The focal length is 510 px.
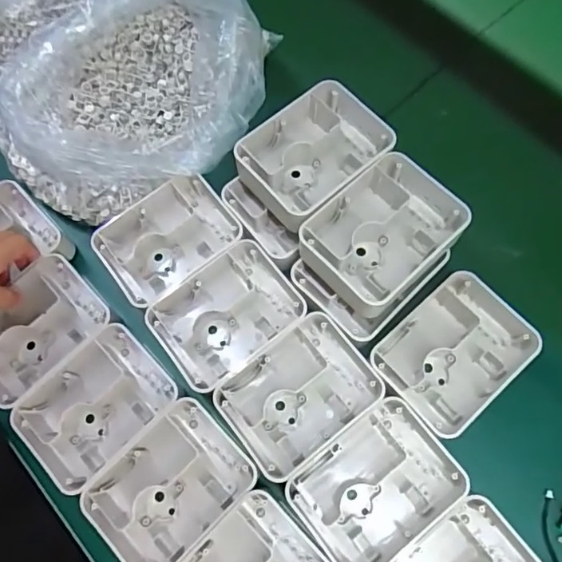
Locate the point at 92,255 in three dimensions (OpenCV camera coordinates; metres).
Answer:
(-0.203, -0.028, 0.552)

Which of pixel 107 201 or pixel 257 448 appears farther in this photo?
pixel 107 201

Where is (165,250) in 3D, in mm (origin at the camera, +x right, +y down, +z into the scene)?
(-119, -32, 528)

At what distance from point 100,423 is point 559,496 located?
16.23 inches

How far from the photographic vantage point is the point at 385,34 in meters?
0.62

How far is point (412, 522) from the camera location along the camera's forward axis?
0.43m

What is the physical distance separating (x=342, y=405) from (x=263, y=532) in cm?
12.9

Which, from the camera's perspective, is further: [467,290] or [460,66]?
[460,66]

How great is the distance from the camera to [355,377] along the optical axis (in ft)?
1.60

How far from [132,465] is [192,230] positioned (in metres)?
0.23

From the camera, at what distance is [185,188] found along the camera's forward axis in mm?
544

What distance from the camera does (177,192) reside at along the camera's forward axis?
0.53m

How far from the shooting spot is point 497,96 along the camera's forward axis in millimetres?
548

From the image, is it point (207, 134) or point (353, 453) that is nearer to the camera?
point (353, 453)

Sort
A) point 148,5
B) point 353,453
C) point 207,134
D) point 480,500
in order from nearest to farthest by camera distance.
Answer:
1. point 480,500
2. point 353,453
3. point 207,134
4. point 148,5

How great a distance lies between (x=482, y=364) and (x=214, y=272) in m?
0.27

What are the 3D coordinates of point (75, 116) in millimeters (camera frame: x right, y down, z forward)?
(-218, -174, 545)

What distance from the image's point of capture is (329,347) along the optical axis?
49.0cm

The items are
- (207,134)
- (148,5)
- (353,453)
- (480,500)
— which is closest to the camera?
(480,500)

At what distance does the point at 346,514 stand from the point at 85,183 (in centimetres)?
40.0

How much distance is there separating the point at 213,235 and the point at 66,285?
158mm

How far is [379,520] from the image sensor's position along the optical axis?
17.29 inches

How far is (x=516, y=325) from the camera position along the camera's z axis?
1.556ft
